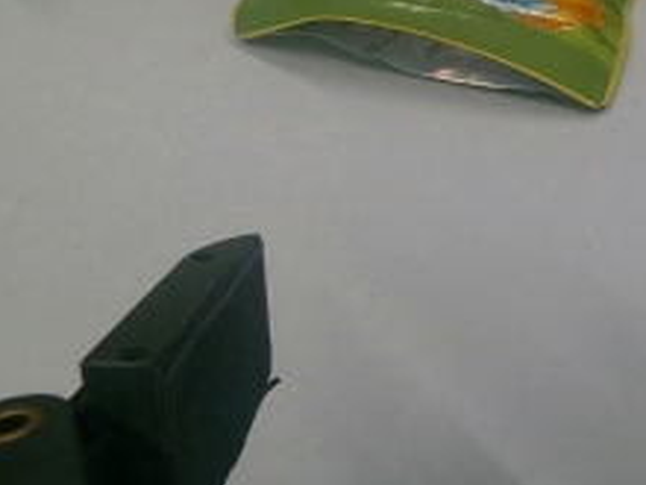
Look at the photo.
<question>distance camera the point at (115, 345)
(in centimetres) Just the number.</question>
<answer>7.3</answer>
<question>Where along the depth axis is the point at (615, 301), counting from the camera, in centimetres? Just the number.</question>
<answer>15.8</answer>
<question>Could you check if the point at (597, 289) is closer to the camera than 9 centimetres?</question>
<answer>no</answer>
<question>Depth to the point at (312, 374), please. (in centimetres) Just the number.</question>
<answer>16.2</answer>
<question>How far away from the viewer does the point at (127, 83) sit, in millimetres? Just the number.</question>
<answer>250</answer>
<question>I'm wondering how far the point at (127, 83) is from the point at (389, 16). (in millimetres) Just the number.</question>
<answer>102</answer>
